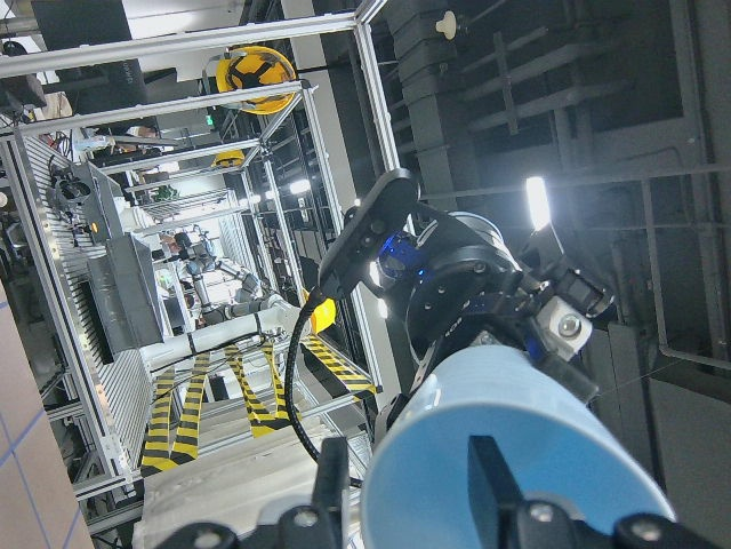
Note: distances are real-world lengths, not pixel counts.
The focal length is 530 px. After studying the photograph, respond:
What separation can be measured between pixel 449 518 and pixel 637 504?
4.9cm

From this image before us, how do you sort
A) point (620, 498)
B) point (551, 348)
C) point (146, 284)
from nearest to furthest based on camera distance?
point (620, 498), point (551, 348), point (146, 284)

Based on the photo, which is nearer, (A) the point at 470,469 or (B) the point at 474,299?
(A) the point at 470,469

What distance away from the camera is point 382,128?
1.317 meters

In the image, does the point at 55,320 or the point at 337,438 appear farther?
the point at 55,320

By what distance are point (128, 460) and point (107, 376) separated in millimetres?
301

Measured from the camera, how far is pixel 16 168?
1564 mm

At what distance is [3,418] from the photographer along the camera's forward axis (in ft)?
3.061

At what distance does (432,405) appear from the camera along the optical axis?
14.1cm

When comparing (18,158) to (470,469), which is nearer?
(470,469)

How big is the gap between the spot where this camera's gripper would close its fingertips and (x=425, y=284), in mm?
139

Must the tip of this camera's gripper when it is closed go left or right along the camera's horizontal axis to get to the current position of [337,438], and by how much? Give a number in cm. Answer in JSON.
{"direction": "left", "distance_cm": 2.2}

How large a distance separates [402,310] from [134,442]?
6.404ft

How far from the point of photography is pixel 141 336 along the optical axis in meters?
1.897

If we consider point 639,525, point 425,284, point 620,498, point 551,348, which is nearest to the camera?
point 639,525

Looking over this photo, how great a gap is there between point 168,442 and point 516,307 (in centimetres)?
203.2

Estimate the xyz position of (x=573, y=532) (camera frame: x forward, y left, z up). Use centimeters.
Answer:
(10.5, -4.1, -5.1)

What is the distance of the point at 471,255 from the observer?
0.945ft

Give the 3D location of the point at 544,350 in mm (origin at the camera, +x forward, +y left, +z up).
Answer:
(186, -62, -26)

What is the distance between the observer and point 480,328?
0.829 feet

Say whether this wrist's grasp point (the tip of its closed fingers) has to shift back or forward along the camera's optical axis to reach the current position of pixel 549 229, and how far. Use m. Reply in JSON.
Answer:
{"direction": "forward", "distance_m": 0.091}

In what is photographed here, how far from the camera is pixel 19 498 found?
2.954 feet

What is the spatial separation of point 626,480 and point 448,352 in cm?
13.3

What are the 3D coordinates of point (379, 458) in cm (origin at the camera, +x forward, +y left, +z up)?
(13.9, -0.3, -4.8)

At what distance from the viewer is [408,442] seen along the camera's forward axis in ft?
0.460

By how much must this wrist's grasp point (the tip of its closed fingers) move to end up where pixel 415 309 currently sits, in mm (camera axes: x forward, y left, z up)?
(131, -13, 39)

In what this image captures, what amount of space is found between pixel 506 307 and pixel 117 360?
2198 millimetres
